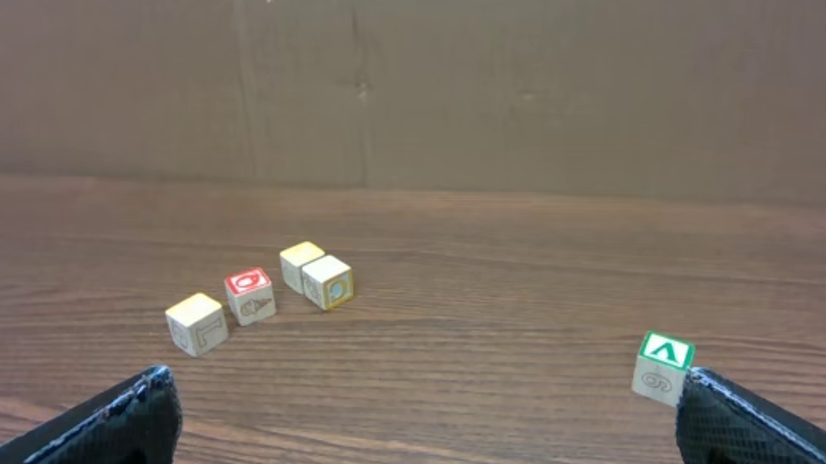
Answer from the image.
Prompt: Let me check the distance from the hammer-marked block near 198,326 to the red-faced cube near 247,286. (Unit: m)
Response: Measured point to point, the hammer-marked block near 198,326 and the red-faced cube near 247,286 are 0.048 meters apart.

Prompt: Can I get the width of the hammer-marked block near 198,326 in m?
Response: In reality, the hammer-marked block near 198,326 is 0.041 meters wide.

Prompt: Could you tell me the width of the red-faced cube in m?
Response: The red-faced cube is roughly 0.032 meters across.

